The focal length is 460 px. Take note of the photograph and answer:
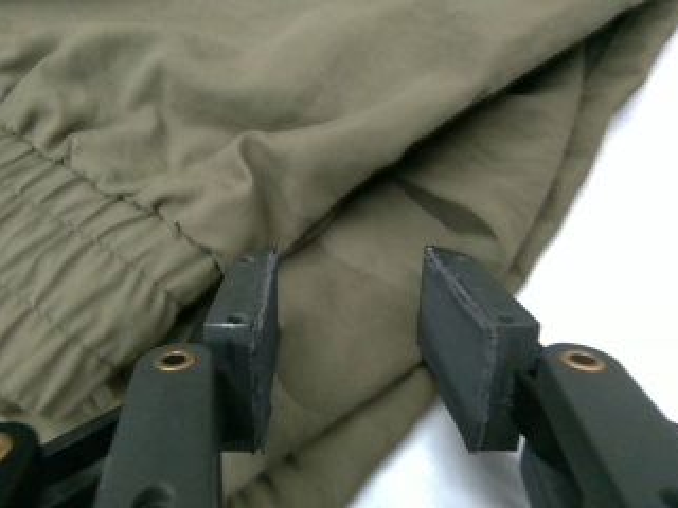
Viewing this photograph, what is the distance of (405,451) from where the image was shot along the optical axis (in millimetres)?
87

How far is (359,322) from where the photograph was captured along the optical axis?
0.09 metres

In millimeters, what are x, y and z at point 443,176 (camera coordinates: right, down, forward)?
(23, -17, 105)

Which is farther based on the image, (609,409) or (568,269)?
(568,269)

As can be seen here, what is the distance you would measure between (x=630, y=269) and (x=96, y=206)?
0.13 m

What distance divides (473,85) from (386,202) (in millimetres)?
30

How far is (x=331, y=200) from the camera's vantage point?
97 mm

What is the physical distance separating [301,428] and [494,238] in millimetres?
55

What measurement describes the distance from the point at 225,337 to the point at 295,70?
69 mm

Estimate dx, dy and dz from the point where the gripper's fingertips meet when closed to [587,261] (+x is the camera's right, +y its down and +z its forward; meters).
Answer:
(0.057, -0.005, 0.000)

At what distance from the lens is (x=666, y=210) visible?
4.51 inches

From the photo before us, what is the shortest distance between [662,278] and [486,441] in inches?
2.50

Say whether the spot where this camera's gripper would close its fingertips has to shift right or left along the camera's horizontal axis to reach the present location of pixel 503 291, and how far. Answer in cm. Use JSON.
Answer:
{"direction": "right", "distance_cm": 2.6}

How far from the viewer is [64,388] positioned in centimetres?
8.9

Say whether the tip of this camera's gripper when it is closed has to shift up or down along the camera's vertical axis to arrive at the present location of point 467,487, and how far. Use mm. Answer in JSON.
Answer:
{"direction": "down", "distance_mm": 40}

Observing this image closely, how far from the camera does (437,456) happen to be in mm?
96

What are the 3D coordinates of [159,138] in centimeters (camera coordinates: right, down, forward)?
(-4.2, -2.7, 10.6)

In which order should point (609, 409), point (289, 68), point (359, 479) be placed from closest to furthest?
point (609, 409)
point (359, 479)
point (289, 68)

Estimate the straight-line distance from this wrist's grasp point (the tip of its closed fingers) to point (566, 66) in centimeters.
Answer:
7.7

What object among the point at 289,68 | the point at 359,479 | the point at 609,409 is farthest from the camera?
the point at 289,68

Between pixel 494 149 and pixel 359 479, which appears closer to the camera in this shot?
pixel 359 479

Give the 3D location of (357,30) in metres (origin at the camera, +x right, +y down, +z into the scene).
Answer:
(0.004, -0.052, 0.106)

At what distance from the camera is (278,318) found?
95 mm

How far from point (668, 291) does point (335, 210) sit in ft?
0.25

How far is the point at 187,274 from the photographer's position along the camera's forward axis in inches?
3.85

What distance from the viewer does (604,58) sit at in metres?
0.12

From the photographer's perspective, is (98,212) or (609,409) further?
(98,212)
